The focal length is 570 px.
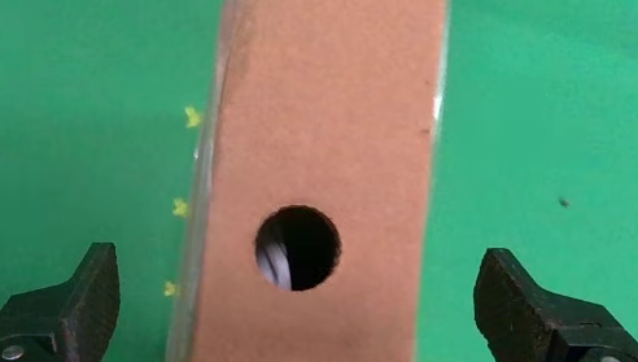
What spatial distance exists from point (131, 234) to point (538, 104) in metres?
0.288

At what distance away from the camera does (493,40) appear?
1.341 ft

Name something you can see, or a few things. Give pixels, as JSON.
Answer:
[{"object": "cardboard box", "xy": [320, 109]}]

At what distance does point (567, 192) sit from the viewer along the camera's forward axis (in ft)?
1.331

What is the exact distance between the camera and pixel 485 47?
407 millimetres

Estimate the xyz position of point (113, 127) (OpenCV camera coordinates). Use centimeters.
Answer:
(-13.2, -3.4, 35.4)

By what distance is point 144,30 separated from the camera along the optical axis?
36.5 cm

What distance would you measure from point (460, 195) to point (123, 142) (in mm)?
225

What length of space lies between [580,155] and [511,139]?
5.1 cm

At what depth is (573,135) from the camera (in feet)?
1.350

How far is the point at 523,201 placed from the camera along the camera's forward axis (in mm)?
399

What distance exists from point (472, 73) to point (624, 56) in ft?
0.371

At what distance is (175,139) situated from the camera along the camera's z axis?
36.0cm

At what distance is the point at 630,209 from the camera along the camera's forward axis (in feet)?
1.354

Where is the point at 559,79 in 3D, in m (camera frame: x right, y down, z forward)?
(0.165, -0.069, 0.415)
